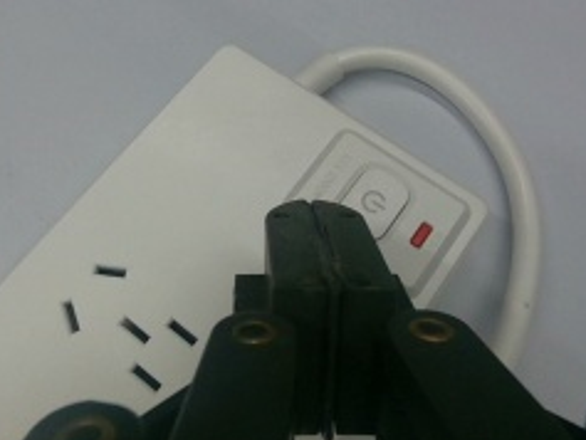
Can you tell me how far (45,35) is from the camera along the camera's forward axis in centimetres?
18.3

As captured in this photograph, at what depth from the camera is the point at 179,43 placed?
0.182 meters

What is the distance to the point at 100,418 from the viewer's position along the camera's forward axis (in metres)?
0.059

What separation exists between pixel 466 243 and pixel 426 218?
0.011m

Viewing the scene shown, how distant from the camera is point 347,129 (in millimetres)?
141

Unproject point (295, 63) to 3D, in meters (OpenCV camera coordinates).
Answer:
(0.001, -0.053, 0.179)

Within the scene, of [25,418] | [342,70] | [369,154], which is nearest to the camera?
[25,418]

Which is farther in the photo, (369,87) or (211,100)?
(369,87)

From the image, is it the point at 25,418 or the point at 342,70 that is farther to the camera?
the point at 342,70

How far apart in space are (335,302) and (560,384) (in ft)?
0.321

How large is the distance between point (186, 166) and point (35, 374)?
0.061m

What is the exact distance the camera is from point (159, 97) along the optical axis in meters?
0.174

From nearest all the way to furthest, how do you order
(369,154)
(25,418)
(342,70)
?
(25,418), (369,154), (342,70)

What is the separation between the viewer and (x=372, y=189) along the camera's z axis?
0.134 m

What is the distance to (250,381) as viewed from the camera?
6.3 cm

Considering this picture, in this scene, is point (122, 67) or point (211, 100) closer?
point (211, 100)

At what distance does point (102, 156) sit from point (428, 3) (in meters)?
0.122

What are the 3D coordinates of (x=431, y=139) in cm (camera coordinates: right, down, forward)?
(4.3, -2.5, 17.0)

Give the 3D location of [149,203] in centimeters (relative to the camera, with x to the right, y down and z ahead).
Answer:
(-3.7, -0.4, 13.5)

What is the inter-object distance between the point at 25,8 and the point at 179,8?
0.056 m

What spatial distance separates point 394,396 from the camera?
7.1 cm

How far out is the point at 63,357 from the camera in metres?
0.121
